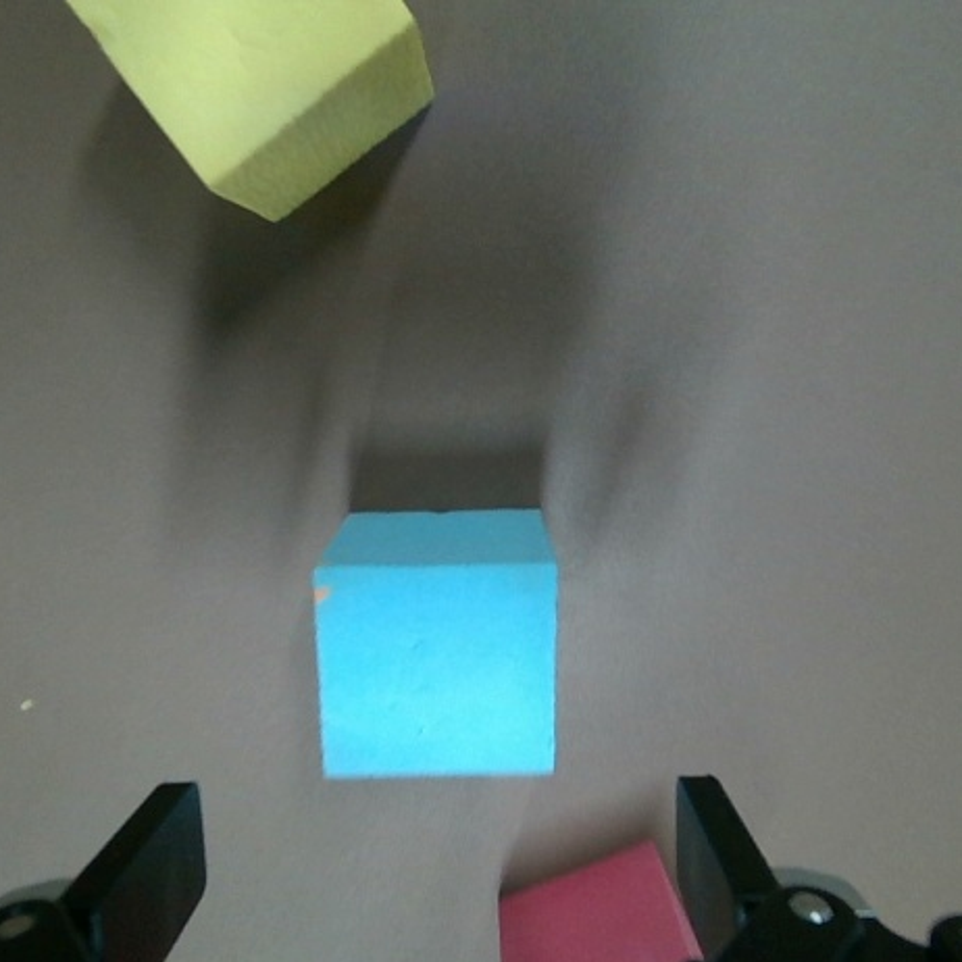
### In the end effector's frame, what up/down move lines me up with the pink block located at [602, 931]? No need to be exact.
The up/down offset of the pink block located at [602, 931] from the tool axis, in the gripper's own frame, is 0.08 m down.

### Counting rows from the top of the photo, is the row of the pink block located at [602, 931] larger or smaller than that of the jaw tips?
The row number is larger for the pink block located at [602, 931].

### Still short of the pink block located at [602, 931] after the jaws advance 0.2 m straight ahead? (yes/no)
no

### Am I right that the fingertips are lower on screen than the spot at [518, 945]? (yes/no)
No.

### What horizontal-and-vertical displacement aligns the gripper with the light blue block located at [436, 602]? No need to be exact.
0.00 m left and 0.03 m up should do it.

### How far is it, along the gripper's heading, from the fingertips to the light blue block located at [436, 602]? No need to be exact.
0.04 m from the fingertips.

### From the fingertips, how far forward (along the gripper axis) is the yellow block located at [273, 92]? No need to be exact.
About 0.03 m.

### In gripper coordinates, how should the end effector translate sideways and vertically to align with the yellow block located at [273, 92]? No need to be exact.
To center the yellow block located at [273, 92] on the tool axis, the gripper moves 0.04 m left and 0.15 m up.

